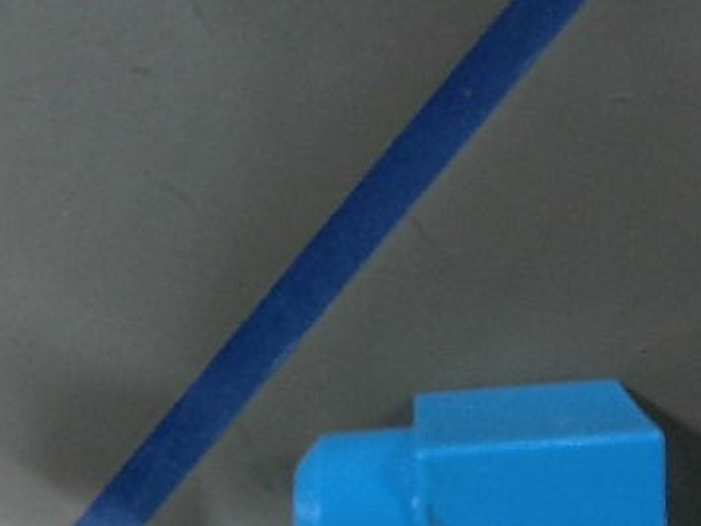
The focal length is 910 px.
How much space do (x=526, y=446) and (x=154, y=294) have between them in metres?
0.07

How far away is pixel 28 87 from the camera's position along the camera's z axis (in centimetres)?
16.2

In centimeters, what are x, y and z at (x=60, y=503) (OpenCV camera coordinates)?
(-5.3, 4.4, 17.2)

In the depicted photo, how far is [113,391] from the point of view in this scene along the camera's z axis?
0.554 ft

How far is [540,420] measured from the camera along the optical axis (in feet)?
0.47

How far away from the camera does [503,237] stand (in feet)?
0.53

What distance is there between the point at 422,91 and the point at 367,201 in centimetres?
2.2

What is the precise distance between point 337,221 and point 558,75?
0.05m

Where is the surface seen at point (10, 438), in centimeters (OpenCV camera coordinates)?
(-6.1, 3.2, 17.1)

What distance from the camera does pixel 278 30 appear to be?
6.26 inches

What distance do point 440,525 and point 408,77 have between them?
0.247 feet

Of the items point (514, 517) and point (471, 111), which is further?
point (471, 111)

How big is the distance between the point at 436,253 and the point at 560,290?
0.92 inches

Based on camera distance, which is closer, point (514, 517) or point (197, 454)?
point (514, 517)

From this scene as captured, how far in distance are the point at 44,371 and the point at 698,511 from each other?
123 mm

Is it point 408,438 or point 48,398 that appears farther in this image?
point 48,398

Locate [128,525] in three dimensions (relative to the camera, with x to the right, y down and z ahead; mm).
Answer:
(-41, 48, 172)

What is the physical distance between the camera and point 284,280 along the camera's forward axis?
165mm

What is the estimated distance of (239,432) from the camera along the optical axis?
0.554 feet

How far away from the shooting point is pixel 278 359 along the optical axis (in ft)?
0.55

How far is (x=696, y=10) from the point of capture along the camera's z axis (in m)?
0.15
